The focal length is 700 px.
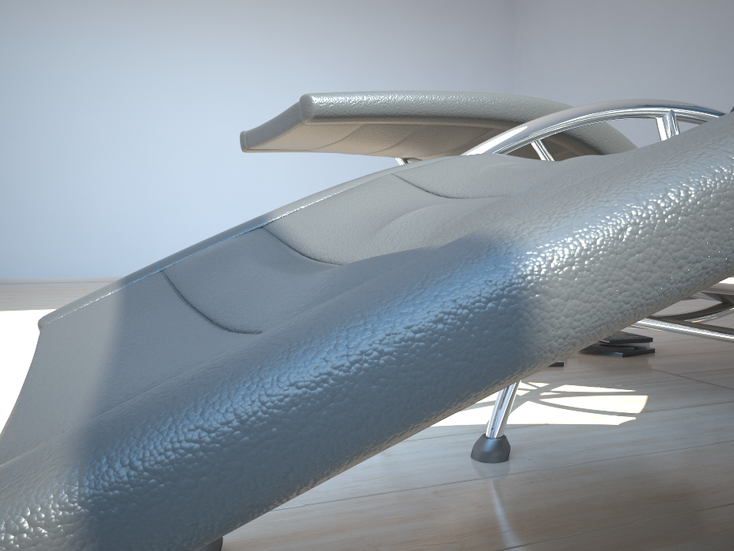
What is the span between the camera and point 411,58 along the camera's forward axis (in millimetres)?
6511

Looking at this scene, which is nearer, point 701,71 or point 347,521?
point 347,521

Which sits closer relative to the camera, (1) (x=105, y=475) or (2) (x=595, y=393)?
(1) (x=105, y=475)

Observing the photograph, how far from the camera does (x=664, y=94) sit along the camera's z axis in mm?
5159

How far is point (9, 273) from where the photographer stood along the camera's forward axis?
5390mm

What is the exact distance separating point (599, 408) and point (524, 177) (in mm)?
1236

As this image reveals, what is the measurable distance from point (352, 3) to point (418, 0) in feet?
2.16

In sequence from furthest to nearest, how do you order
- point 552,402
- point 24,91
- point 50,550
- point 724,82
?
point 24,91, point 724,82, point 552,402, point 50,550

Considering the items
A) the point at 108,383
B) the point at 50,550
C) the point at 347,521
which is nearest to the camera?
the point at 50,550

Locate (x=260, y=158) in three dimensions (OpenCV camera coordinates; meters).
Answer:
(-0.92, -1.00, 6.05)

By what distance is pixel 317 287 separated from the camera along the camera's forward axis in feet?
1.23

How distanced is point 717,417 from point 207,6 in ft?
17.4

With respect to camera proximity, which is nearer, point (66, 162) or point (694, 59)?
point (694, 59)

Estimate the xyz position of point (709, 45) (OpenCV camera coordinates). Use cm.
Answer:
(235, -157, 478)

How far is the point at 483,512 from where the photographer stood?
1.11 m

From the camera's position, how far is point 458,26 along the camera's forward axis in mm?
6671

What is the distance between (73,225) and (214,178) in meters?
1.17

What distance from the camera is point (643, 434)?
1533 millimetres

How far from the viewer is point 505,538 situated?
101cm

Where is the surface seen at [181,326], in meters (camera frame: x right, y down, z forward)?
(-0.14, 0.04, 0.52)

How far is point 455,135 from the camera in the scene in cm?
149

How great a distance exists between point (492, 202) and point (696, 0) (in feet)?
17.2

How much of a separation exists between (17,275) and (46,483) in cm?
577
